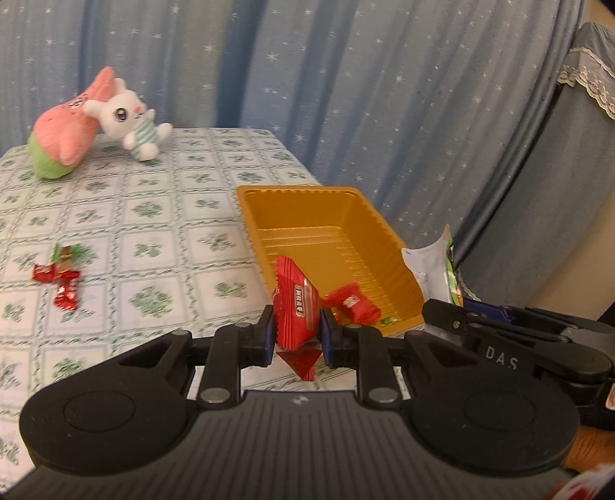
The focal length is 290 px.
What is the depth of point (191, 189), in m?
0.465
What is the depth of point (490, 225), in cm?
101.9
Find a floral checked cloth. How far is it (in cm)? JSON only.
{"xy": [167, 259], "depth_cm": 34.4}
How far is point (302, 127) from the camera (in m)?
0.862
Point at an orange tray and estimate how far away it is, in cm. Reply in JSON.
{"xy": [331, 231], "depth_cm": 47.5}
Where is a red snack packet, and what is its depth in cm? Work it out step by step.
Position in the image: (295, 295)
Edge pixels: (273, 303), (319, 303)
Apparent size = 319 - 273 = 46 px
Actual size ~ 2.2 cm
Distance = focal length * actual size / apparent size = 290 * 2.2 / 46 = 13.9 cm
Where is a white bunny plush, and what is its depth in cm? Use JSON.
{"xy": [125, 117], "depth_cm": 42.3}
